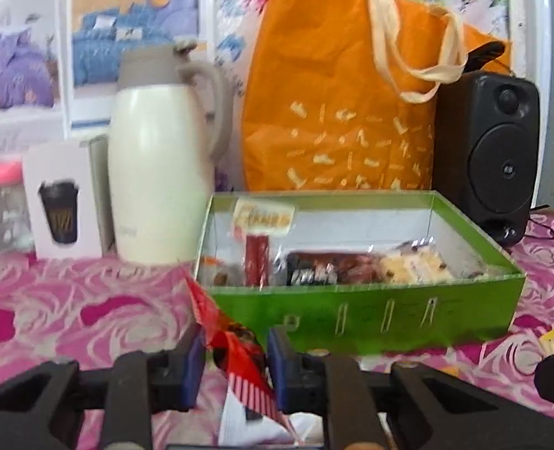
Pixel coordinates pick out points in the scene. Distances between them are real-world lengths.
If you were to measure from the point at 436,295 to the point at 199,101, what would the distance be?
328mm

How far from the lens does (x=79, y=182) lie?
442 mm

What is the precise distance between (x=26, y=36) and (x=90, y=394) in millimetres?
554

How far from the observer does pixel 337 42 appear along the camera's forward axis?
0.452 metres

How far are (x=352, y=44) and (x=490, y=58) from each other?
0.198 m

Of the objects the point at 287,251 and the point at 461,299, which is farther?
the point at 287,251

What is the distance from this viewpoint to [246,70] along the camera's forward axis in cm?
51.0

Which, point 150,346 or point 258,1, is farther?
point 258,1

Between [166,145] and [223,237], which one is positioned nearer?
[166,145]

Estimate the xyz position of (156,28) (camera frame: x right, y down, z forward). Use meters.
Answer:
(-0.153, -0.259, 0.480)

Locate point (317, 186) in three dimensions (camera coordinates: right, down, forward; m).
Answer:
(0.049, -0.047, 0.498)

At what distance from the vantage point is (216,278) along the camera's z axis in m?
0.354

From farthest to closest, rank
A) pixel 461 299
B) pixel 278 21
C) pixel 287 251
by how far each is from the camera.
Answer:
pixel 287 251
pixel 278 21
pixel 461 299

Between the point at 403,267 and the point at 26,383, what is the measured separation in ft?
1.019

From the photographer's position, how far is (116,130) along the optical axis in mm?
429

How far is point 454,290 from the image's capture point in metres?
0.292

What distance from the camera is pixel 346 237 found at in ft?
1.609

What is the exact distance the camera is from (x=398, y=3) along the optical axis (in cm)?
46.7

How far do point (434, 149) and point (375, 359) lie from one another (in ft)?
1.182

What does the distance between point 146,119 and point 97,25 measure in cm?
18.2

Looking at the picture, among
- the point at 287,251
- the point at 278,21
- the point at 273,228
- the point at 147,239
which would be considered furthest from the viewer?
the point at 287,251

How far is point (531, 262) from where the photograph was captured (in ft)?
1.477

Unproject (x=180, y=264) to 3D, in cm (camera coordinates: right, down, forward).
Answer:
(-10.8, 4.4, 45.0)
